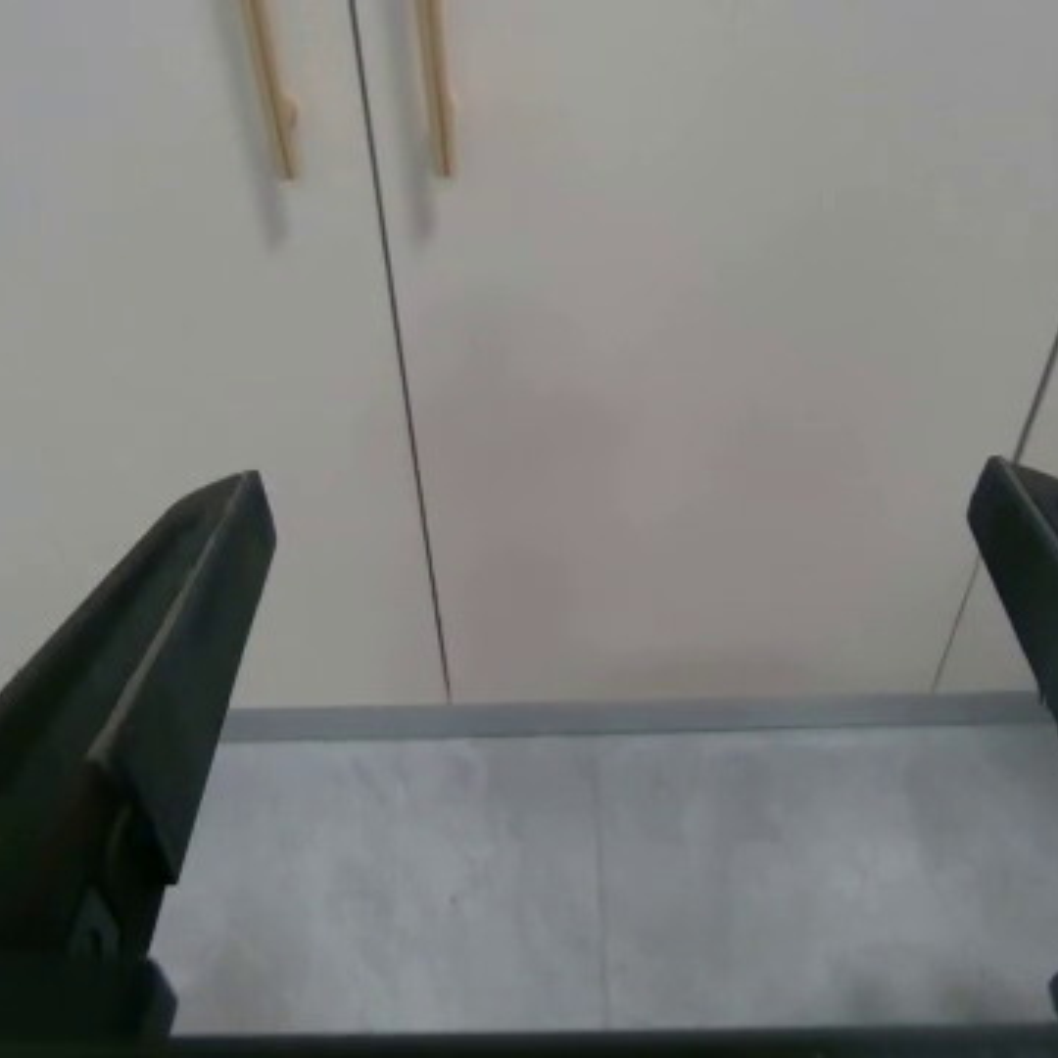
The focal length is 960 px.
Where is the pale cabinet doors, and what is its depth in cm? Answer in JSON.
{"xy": [736, 351], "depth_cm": 56.9}
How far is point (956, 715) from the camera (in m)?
0.86
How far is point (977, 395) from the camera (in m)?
0.59
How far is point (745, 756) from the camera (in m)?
0.85
